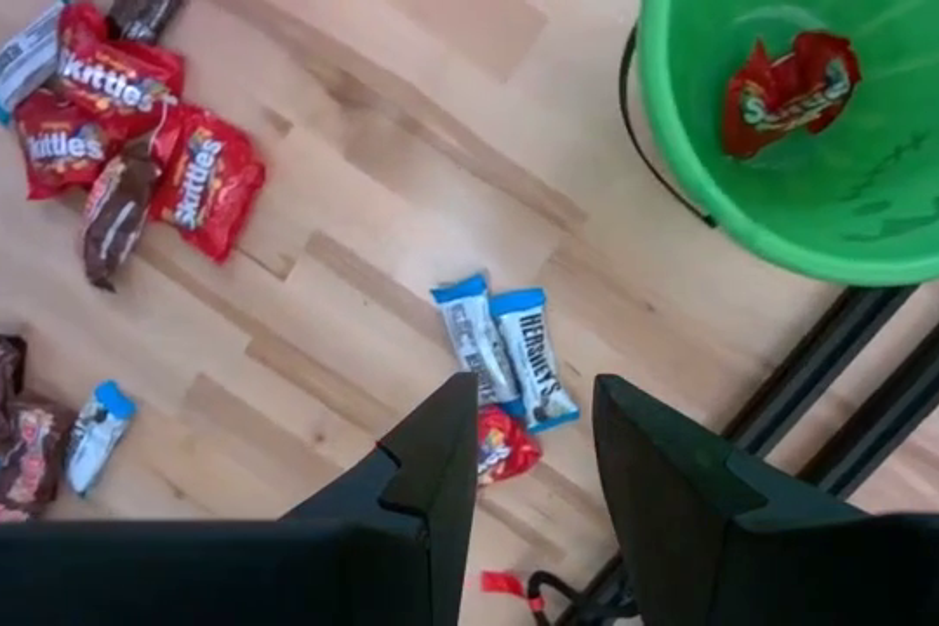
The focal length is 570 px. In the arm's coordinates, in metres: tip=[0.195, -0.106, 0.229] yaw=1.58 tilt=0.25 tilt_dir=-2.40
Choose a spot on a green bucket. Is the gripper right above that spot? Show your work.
Green bucket: at (891, 200)
Going straight down, the gripper lands at: (582, 273)
Error right in the picture ≈ 0.133 m
Error up in the picture ≈ 0.043 m
Picture right, in the arm's axes = (cos(yaw), sin(yaw)) = (cos(1.58), sin(1.58)) = (-0.009, 1.000)
Picture up, in the arm's axes = (-sin(yaw), cos(yaw)) = (-1.000, -0.009)
Move = error right × picture right + error up × picture up = 0.133 × (-0.009, 1.000) + 0.043 × (-1.000, -0.009) = (-0.044, 0.133) m
New position = tip + move = (0.195, -0.106) + (-0.044, 0.133) = (0.151, 0.027) m
Length of the move = √((-0.044)² + 0.133²) = 0.140 m
Lined up (within 0.02 m)? 0.140 ≥ 0.02, so no
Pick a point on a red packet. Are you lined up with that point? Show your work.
Red packet: at (790, 93)
Going straight down, the gripper lands at: (582, 273)
Error right in the picture ≈ 0.106 m
Error up in the picture ≈ 0.099 m
Picture right, in the arm's axes = (cos(yaw), sin(yaw)) = (cos(1.58), sin(1.58)) = (-0.009, 1.000)
Picture up, in the arm's axes = (-sin(yaw), cos(yaw)) = (-1.000, -0.009)
Move = error right × picture right + error up × picture up = 0.106 × (-0.009, 1.000) + 0.099 × (-1.000, -0.009) = (-0.100, 0.105) m
New position = tip + move = (0.195, -0.106) + (-0.100, 0.105) = (0.095, -0.001) m
Length of the move = √((-0.100)² + 0.105²) = 0.145 m
Lined up (within 0.02 m)? 0.145 ≥ 0.02, so no
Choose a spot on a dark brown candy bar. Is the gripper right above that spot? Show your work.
Dark brown candy bar: at (122, 190)
Going straight down, the gripper lands at: (582, 273)
Error right in the picture ≈ -0.278 m
Error up in the picture ≈ 0.050 m
Picture right, in the arm's axes = (cos(yaw), sin(yaw)) = (cos(1.58), sin(1.58)) = (-0.009, 1.000)
Picture up, in the arm's axes = (-sin(yaw), cos(yaw)) = (-1.000, -0.009)
Move = error right × picture right + error up × picture up = -0.278 × (-0.009, 1.000) + 0.050 × (-1.000, -0.009) = (-0.047, -0.278) m
New position = tip + move = (0.195, -0.106) + (-0.047, -0.278) = (0.148, -0.384) m
Length of the move = √((-0.047)² + (-0.278)²) = 0.282 m
Lined up (within 0.02 m)? 0.282 ≥ 0.02, so no
